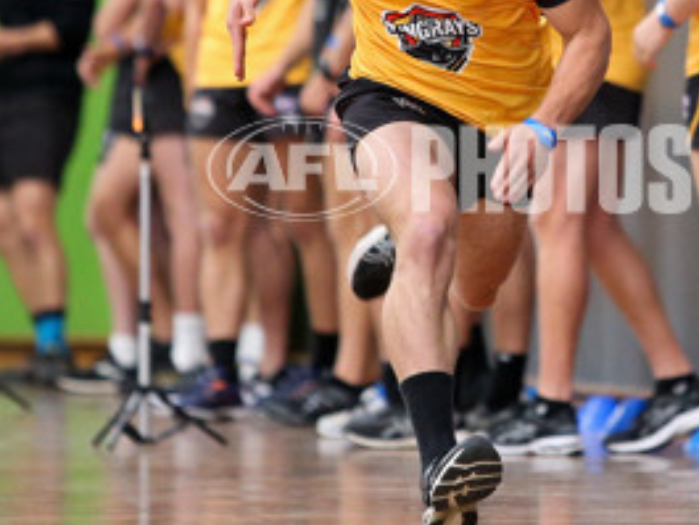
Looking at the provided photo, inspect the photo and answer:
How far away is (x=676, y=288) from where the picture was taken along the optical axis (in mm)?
19486

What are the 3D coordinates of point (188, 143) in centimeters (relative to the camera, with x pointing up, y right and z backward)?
(48, -65, -2218)

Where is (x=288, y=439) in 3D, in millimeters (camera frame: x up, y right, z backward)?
(-594, -204, -18348)

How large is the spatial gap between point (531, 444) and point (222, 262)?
3.91 m

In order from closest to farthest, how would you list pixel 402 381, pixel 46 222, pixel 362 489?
pixel 402 381 < pixel 362 489 < pixel 46 222

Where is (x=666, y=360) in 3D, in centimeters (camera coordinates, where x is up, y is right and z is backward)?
(-31, 100, -1721)

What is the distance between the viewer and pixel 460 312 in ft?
49.2

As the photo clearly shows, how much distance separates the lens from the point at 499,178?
11214 millimetres

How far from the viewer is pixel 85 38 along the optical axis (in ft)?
83.0

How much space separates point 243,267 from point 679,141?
6.25 ft

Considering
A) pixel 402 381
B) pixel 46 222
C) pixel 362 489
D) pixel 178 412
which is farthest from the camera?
pixel 46 222

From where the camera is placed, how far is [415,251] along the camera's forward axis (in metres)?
11.7

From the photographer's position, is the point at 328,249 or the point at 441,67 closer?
the point at 441,67

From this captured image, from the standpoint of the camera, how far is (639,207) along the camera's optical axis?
19717 mm

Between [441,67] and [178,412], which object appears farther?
[178,412]

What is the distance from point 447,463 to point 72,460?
5.99 meters

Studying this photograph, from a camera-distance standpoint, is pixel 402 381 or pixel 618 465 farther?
pixel 618 465

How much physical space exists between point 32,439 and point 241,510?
17.0ft

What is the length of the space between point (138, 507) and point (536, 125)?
277 centimetres

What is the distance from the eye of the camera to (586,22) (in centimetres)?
1202

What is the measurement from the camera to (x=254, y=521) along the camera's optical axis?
1318 cm

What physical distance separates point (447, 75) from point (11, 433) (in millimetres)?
7074

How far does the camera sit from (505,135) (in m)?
11.3
